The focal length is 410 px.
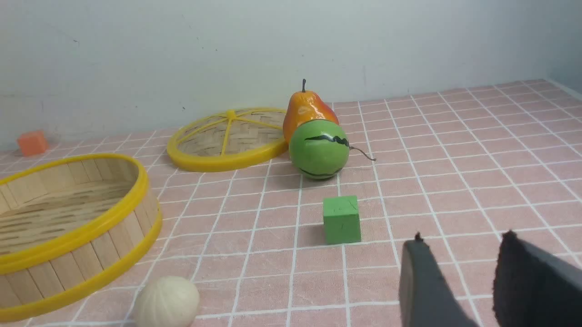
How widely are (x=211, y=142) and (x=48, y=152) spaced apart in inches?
13.15

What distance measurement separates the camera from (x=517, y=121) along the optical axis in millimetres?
565

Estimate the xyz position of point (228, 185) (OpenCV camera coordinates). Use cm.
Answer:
(-8.4, 2.1, 54.8)

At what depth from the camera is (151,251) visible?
1.457ft

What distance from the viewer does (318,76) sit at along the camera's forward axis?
0.678 m

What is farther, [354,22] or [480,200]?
[354,22]

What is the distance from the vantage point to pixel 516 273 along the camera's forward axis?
0.110 meters

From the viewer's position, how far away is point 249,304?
35.8 centimetres

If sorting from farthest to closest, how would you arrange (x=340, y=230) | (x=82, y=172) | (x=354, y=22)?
(x=354, y=22) → (x=82, y=172) → (x=340, y=230)

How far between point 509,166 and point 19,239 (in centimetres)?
54.0

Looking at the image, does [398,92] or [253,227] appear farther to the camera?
[398,92]

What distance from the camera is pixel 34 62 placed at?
68.3cm

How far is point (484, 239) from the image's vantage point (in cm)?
37.9

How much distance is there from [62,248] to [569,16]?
2.409 ft

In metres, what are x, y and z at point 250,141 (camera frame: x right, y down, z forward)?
(-0.061, -0.042, 0.613)

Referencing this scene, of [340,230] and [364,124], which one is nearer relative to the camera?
[340,230]

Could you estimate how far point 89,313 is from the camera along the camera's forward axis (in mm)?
377

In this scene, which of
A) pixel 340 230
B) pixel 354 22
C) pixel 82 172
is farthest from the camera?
pixel 354 22

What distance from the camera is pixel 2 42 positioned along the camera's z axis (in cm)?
66.9

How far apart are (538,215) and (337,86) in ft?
1.244

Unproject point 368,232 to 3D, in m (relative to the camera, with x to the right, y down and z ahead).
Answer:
(0.078, 0.064, 0.415)

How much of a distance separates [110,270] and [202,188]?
0.179 meters

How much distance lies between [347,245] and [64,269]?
257mm
